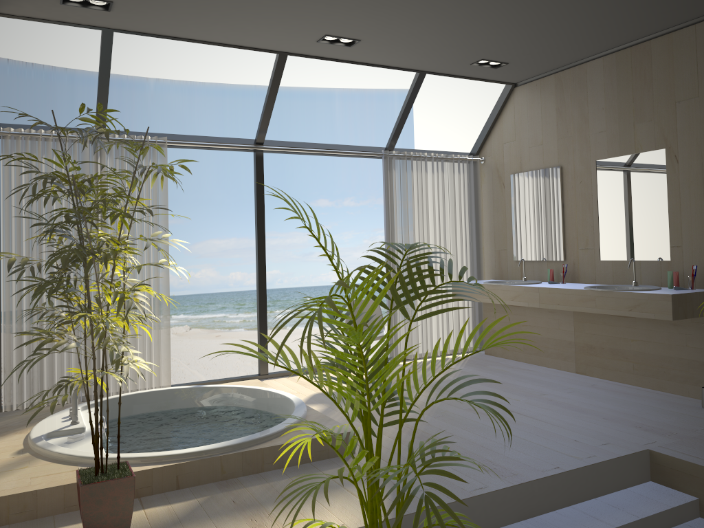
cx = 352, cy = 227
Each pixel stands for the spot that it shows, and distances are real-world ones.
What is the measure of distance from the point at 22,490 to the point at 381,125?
1478cm

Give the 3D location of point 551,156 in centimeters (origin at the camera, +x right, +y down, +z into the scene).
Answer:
(187, -67, 571)

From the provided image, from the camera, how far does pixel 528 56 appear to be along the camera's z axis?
206 inches

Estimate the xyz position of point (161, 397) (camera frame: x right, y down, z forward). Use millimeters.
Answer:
(-1377, 1223, 4391)

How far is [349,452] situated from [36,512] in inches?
71.4

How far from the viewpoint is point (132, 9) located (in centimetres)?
400

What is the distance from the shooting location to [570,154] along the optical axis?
217 inches

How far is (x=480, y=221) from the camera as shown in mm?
6493

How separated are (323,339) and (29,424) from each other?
10.8 ft

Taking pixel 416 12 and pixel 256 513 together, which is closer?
pixel 256 513

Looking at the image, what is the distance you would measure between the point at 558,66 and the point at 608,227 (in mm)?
1556

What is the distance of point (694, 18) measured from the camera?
4446 mm

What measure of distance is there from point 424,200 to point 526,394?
2293 millimetres

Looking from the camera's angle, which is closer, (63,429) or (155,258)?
(63,429)

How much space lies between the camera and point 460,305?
637 centimetres

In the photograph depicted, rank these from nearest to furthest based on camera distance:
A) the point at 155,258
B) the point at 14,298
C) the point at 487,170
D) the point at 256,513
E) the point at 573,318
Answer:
the point at 256,513
the point at 14,298
the point at 155,258
the point at 573,318
the point at 487,170

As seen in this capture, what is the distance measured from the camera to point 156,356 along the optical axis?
4928mm

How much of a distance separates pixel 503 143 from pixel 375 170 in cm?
1041

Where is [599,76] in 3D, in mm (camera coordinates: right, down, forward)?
(2123, -1296, 5228)

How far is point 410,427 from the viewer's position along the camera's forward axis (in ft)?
12.6

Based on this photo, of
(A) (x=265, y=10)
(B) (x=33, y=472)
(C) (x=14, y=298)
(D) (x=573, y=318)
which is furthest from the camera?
(D) (x=573, y=318)

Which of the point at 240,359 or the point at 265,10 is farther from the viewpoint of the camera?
the point at 240,359

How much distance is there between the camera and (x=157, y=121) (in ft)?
49.6
